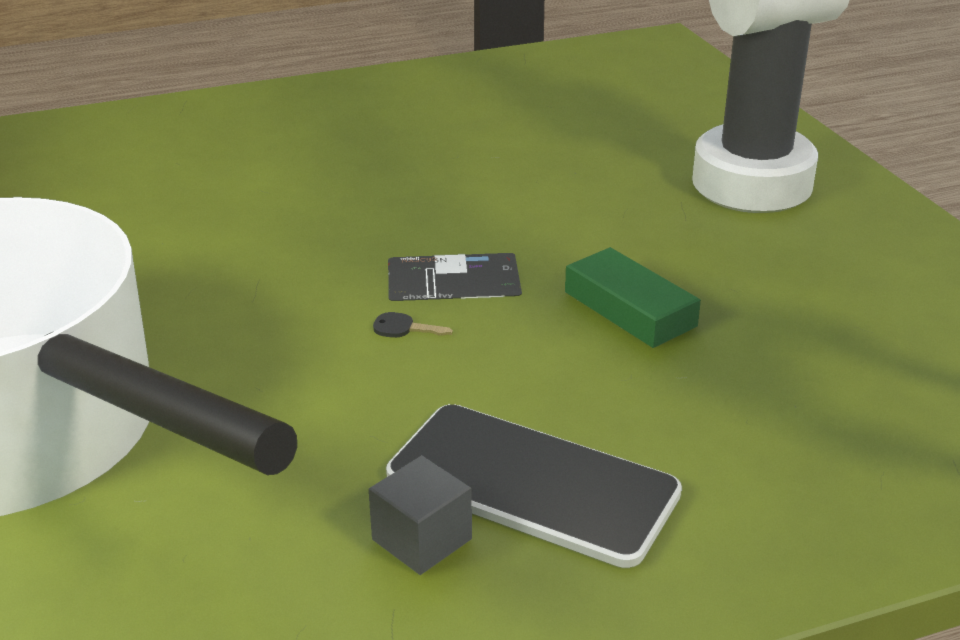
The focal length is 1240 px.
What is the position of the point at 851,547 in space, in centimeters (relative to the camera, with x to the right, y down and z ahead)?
(18.2, 11.1, 60.8)

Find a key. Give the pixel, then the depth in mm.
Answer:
(404,326), 766 mm

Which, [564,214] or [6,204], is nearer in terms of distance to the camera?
[6,204]

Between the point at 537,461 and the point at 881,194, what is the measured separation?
1.347 ft

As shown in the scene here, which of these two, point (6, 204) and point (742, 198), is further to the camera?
point (742, 198)

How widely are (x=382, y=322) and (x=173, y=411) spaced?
0.265 metres

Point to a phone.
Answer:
(548, 484)

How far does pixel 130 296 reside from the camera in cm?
65.0

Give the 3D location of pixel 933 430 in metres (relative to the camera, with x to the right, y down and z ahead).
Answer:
(0.250, 0.061, 0.684)

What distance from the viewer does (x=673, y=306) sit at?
0.749 m

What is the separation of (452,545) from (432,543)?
0.054ft

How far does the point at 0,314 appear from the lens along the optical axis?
74.8 cm

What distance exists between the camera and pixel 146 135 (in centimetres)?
100.5

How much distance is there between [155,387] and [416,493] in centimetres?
13.4

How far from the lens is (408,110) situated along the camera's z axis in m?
1.044

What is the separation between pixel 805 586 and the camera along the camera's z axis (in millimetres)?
586

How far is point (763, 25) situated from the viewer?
0.822 metres

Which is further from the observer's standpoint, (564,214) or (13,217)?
(564,214)

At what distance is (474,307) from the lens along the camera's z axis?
0.789 m
